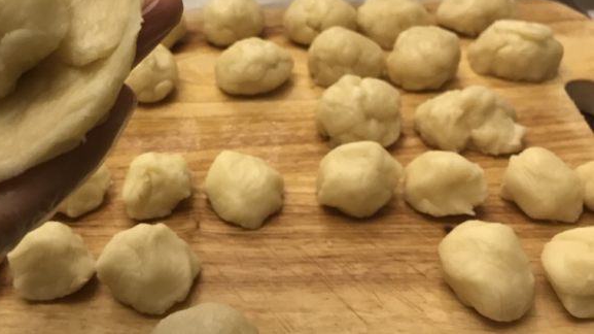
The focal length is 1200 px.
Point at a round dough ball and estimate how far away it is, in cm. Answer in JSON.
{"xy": [469, 122], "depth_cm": 50.3}
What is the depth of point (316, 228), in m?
0.48
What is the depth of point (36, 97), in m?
0.38
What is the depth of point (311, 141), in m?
0.52
